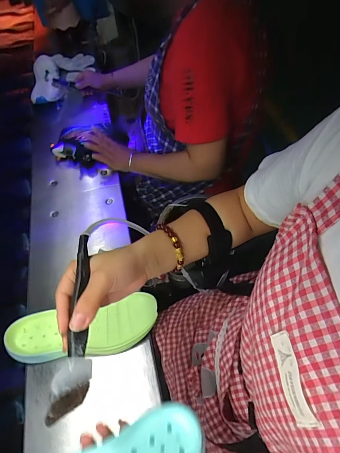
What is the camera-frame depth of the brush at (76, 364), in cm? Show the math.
Edges: (88, 235), (51, 426)
True size across the view ~ 18.9 cm
Size in pixels = sqrt((88 - 51)**2 + (426 - 235)**2) = 195 px
Focal length ~ 300 px
Depth = focal length * true size / size in pixels = 300 * 18.9 / 195 = 29.1 cm
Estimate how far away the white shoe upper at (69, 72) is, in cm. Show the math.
Edges: (33, 70), (95, 70)
True size across the view ~ 22.3 cm
Size in pixels = 95 - 33 = 62 px
Depth = focal length * true size / size in pixels = 300 * 22.3 / 62 = 107.9 cm
